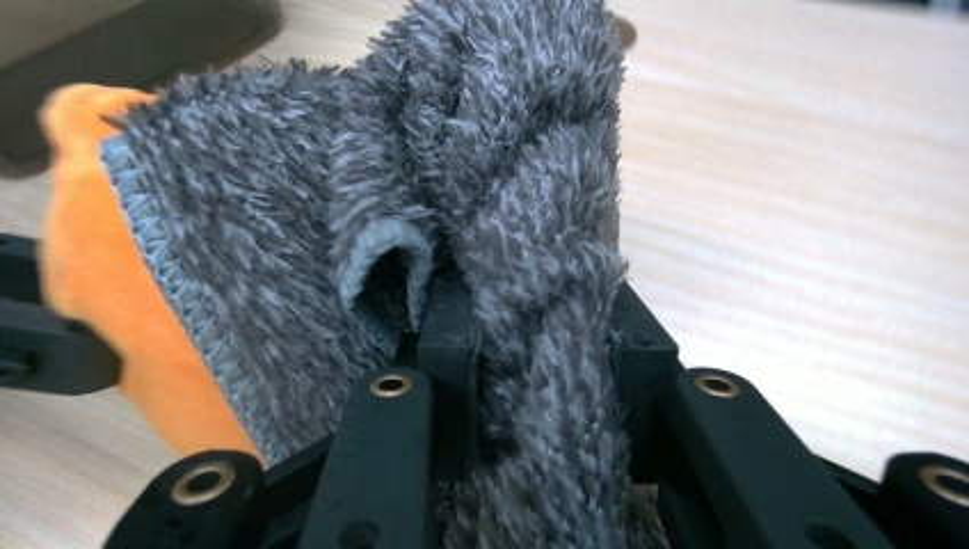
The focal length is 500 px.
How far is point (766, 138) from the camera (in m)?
0.26
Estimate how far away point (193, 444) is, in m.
0.11
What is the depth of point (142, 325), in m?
0.12
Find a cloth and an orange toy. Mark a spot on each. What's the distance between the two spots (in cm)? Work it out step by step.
Cloth: pixel (492, 207), depth ≈ 8.4 cm
Orange toy: pixel (92, 261), depth ≈ 11.5 cm
Offset across the image ≈ 9.4 cm
Depth offset = 11.5 - 8.4 = 3.1 cm
Straight-line distance = √(offset across the image² + depth offset²) = √(9.4² + 3.1²) = 9.9 cm
